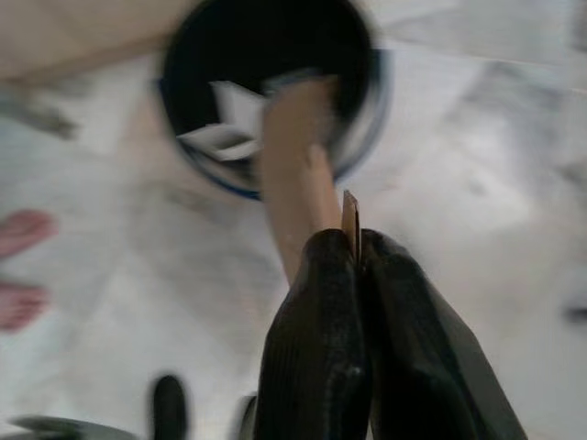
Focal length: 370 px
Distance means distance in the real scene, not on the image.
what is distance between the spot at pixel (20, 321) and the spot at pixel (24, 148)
38 centimeters
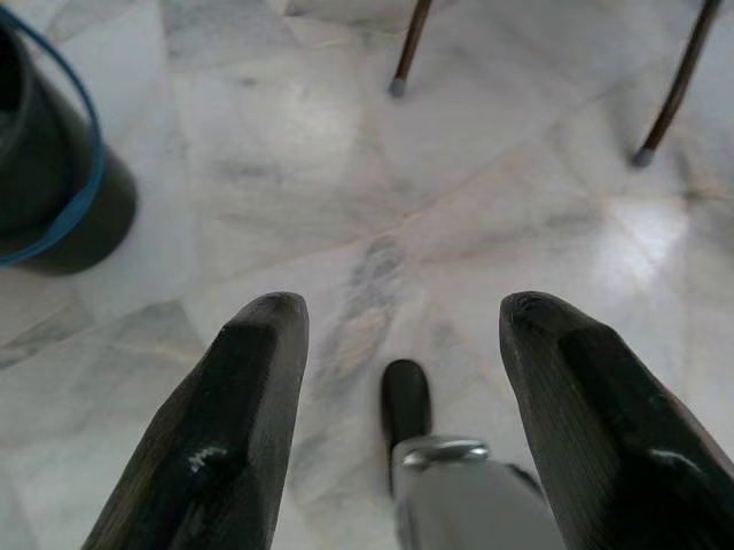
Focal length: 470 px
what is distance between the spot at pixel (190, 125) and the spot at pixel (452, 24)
50 centimeters
